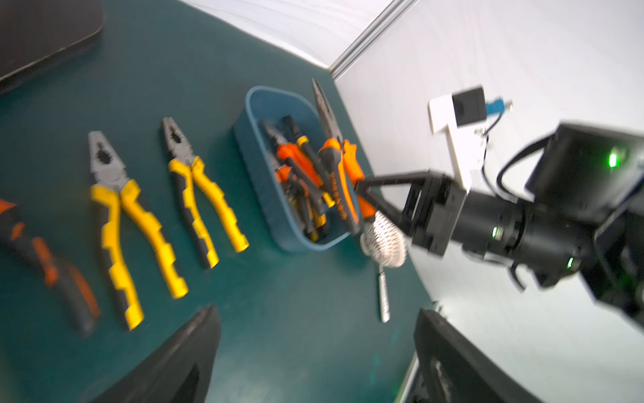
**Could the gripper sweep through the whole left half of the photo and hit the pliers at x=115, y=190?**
Yes.

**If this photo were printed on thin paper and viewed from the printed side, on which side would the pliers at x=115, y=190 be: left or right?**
Left.

